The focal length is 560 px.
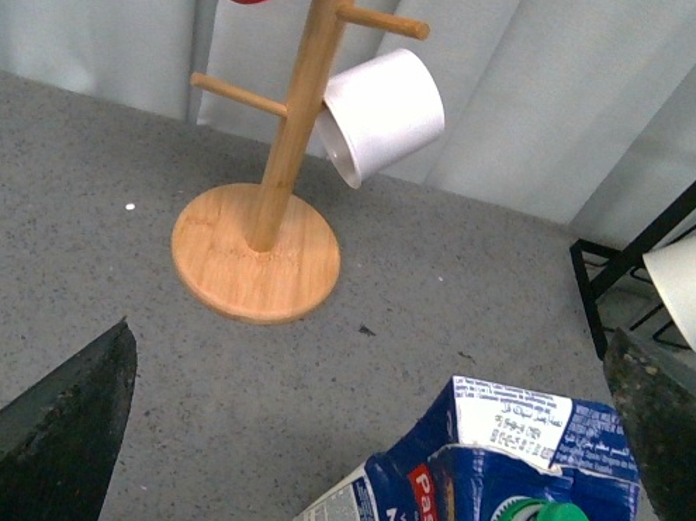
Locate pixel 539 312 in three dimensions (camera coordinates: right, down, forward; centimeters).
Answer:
(16.4, 4.5, 49.6)

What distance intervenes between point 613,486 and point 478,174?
1.382 ft

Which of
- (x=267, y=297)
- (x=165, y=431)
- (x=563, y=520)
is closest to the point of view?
(x=563, y=520)

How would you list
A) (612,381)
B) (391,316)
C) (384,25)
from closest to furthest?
(612,381) → (384,25) → (391,316)

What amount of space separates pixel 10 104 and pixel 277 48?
0.766 feet

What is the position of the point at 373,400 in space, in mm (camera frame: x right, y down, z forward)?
(17, 95, 385)

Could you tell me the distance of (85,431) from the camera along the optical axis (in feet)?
0.26

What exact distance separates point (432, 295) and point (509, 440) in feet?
1.02

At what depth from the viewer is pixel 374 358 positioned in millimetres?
408

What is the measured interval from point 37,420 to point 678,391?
0.09 metres

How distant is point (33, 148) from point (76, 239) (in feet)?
0.34

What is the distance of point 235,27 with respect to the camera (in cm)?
42.0

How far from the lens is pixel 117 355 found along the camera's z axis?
0.09m

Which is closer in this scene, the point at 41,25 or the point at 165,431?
the point at 165,431

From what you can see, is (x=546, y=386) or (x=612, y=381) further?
(x=546, y=386)

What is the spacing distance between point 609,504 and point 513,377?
11.36 inches

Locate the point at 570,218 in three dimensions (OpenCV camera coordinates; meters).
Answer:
(0.227, -0.044, 0.587)

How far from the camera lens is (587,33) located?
0.44 meters

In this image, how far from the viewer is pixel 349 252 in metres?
0.47

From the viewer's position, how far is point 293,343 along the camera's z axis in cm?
39.4

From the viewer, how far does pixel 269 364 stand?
0.38 m

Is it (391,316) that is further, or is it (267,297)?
(391,316)

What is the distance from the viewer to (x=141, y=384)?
33.9 centimetres
